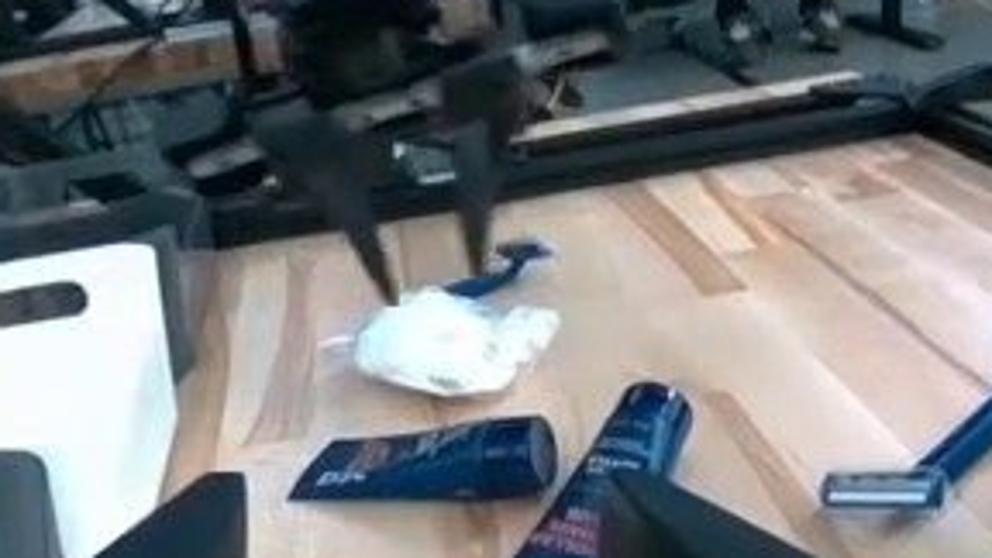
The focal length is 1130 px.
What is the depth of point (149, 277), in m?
0.52
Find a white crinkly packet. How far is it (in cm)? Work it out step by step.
Pixel: (446, 346)
Edge pixels: (359, 327), (535, 361)
Apparent span = sqrt((535 - 359)^2 + (361 - 327)^2) = 179 px
True span ≈ 8.4 cm
Depth = focal length * true span / apparent span = 1130 * 8.4 / 179 = 53.0 cm
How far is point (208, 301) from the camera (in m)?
0.66
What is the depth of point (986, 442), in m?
0.40
